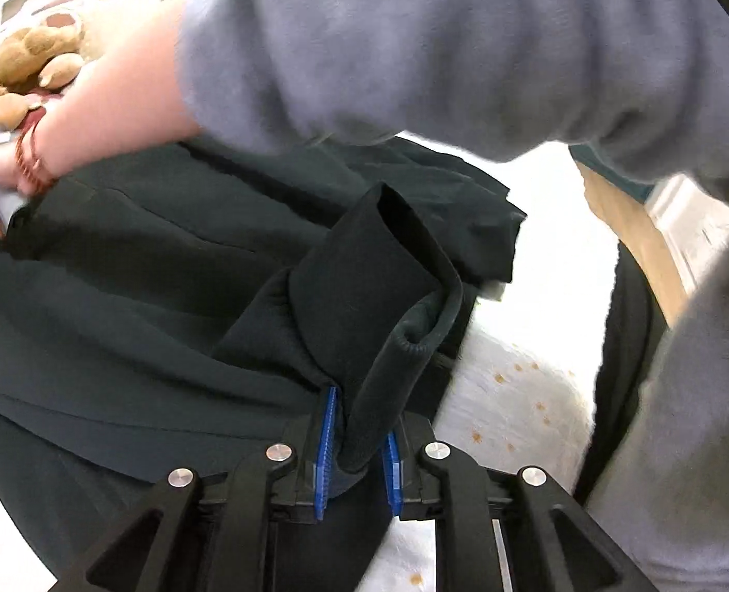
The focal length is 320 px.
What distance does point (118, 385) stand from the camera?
0.116 metres

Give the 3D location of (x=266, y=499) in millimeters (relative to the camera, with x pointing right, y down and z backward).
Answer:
(-20, 42, -55)

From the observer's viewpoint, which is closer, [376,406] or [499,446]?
[376,406]

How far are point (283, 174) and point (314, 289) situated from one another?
14.2cm

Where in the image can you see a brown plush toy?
(21,68)

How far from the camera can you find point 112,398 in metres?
0.111

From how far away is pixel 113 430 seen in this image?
10.3cm

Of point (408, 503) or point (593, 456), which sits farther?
point (593, 456)

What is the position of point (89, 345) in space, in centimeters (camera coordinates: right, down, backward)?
(-14.3, 2.4, -12.2)

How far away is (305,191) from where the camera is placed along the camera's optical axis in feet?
0.705

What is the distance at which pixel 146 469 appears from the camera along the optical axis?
0.318ft

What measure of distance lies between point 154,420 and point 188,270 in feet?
0.277

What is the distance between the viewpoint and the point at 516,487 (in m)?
0.059

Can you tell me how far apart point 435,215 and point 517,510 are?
19.6cm

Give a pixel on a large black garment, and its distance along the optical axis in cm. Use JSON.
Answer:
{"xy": [130, 286], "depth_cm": 14.7}

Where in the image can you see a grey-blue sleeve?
(426, 42)

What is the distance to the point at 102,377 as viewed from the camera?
0.115 meters

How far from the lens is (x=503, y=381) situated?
0.568ft

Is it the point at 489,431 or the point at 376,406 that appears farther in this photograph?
the point at 489,431
